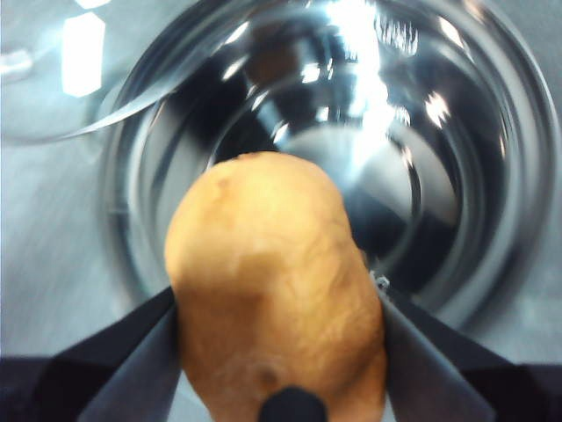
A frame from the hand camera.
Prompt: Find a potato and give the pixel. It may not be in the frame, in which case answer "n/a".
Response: (277, 291)

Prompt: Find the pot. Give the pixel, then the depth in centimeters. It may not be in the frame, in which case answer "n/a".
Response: (465, 176), 25.5 centimetres

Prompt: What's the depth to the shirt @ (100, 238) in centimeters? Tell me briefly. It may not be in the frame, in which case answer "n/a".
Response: n/a

